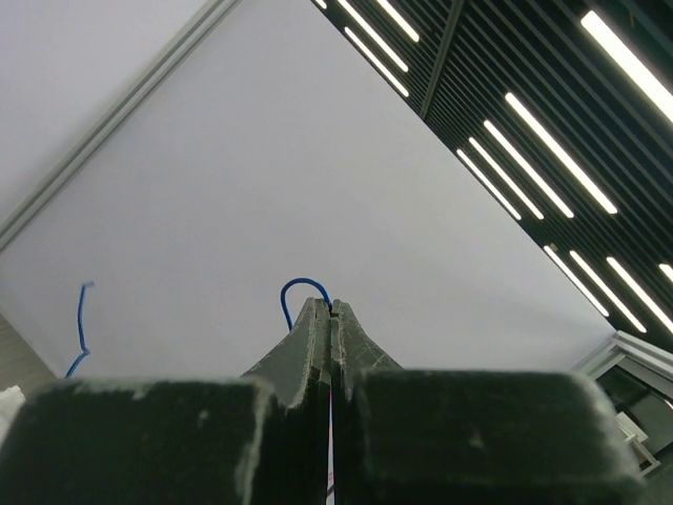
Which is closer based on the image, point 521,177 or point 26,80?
point 26,80

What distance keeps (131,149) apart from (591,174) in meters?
2.654

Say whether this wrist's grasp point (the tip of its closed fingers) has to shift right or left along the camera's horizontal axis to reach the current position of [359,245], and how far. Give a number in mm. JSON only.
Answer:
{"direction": "right", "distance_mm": 46}

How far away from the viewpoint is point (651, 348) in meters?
0.674

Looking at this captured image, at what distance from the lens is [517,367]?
2.561ft

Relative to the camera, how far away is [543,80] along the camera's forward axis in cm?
217.8

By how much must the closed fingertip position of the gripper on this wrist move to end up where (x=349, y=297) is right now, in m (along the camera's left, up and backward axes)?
(-0.028, -0.067, -0.681)

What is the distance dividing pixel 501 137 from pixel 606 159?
2.868 ft

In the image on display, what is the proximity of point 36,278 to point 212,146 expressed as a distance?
51.1 centimetres

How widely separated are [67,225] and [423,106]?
136.55 inches

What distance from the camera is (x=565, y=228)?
11.559 feet

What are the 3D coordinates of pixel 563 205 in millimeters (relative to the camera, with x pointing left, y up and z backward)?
(-1755, 381, -3189)

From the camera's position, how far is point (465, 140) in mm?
3731

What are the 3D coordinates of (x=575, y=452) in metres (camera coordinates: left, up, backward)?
(-0.018, -0.015, -0.030)

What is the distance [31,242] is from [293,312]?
61.9cm

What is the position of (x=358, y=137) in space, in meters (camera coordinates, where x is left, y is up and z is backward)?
(-0.039, 0.226, -0.794)

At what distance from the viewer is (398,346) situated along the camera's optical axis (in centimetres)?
82.1

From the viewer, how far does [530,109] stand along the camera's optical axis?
2.533 metres

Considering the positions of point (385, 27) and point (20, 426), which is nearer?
point (20, 426)

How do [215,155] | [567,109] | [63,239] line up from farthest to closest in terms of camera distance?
[567,109] > [63,239] > [215,155]

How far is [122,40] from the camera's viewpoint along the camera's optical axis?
0.735 metres

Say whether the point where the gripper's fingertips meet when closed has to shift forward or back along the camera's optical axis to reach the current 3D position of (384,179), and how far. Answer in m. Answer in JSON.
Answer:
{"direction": "forward", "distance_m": 0.644}

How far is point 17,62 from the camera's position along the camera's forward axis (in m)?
0.628

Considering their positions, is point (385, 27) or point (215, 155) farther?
point (385, 27)

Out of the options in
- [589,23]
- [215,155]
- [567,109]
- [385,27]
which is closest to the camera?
[215,155]

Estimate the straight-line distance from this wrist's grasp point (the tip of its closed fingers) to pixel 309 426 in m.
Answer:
0.099

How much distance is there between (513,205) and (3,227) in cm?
380.6
